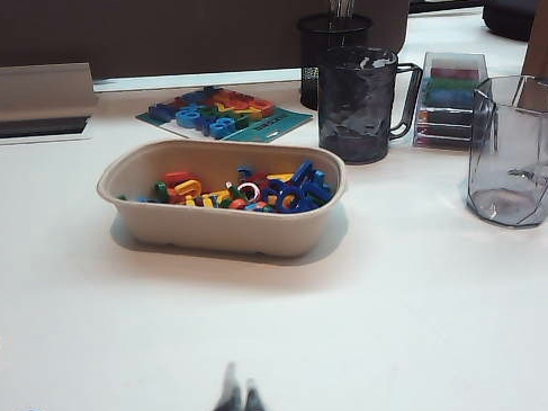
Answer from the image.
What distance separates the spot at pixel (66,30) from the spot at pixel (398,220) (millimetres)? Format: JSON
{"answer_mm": 489}
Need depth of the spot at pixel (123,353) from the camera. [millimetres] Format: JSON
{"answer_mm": 312}
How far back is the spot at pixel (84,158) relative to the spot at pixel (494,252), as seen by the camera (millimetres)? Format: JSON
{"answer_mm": 162}
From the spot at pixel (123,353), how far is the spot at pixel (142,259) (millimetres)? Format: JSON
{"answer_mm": 91}
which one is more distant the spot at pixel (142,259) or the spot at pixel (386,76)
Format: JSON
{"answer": "spot at pixel (386,76)"}
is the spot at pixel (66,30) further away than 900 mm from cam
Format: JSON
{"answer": false}
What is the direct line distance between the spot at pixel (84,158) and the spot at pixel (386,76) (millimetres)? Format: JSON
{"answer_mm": 316}
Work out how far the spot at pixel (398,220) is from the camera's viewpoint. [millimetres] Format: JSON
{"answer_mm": 419}
